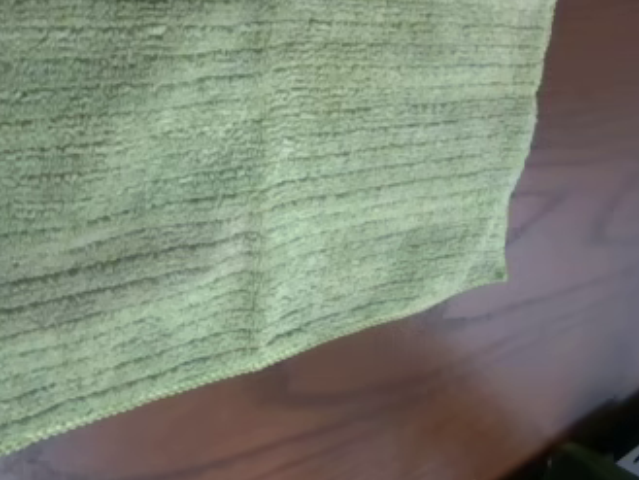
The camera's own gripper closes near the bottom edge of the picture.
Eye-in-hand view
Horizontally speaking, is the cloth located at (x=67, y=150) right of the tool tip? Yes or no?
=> no
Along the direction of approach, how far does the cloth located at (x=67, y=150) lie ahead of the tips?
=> 9.9 centimetres
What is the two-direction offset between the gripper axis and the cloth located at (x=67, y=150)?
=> left by 4.9 centimetres, up by 2.0 centimetres
